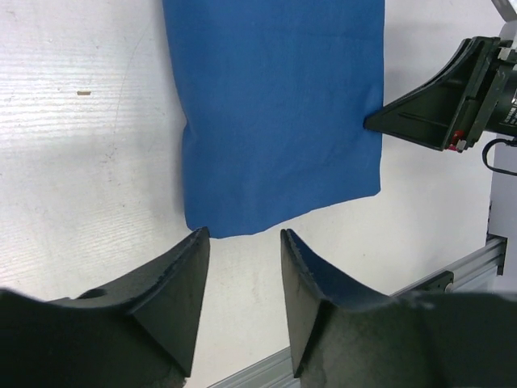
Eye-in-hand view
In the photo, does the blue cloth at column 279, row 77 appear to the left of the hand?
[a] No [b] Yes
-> a
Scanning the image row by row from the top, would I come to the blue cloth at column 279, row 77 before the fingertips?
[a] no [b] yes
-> b
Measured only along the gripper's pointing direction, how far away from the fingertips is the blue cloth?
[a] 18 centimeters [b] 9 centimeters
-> a
